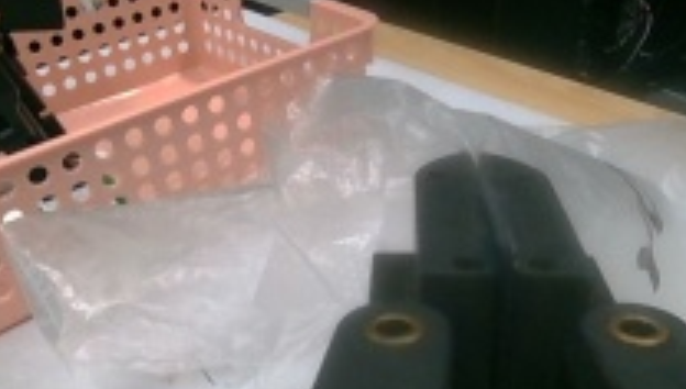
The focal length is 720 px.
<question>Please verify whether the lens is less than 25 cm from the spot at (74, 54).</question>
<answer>No.</answer>
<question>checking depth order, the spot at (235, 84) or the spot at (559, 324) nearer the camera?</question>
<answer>The spot at (559, 324).</answer>
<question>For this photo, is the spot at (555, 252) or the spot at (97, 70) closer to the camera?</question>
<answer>The spot at (555, 252).</answer>
